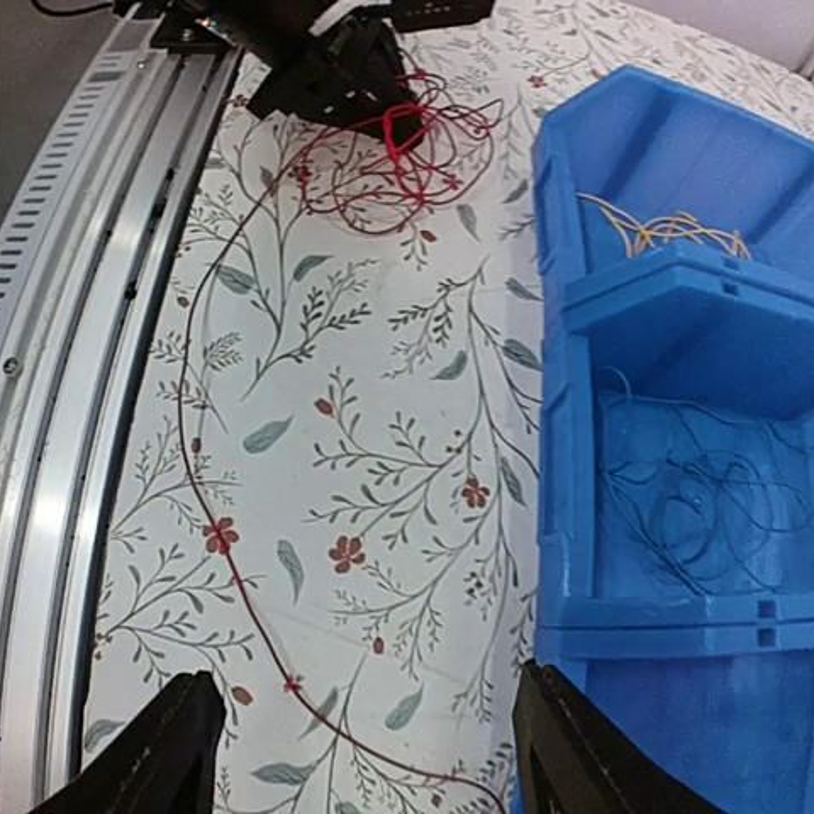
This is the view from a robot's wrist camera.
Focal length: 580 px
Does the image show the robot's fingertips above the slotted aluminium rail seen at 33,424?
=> No.
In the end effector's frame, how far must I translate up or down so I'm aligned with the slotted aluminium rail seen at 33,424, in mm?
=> It's 46 mm down.
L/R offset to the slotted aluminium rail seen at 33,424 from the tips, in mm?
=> It's 179 mm left.
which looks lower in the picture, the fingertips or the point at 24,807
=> In the picture, the point at 24,807 appears lower than the fingertips.
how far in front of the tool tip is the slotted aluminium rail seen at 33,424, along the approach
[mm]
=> 193 mm more.
